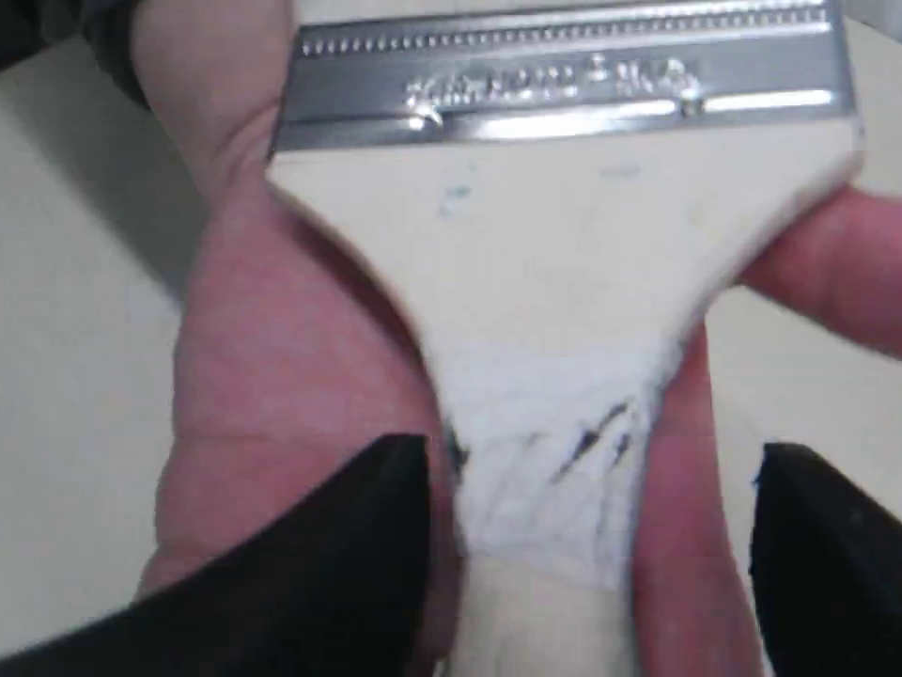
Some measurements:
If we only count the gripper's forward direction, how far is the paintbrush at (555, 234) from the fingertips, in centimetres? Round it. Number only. 1
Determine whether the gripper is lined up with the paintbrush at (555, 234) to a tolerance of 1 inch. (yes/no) no
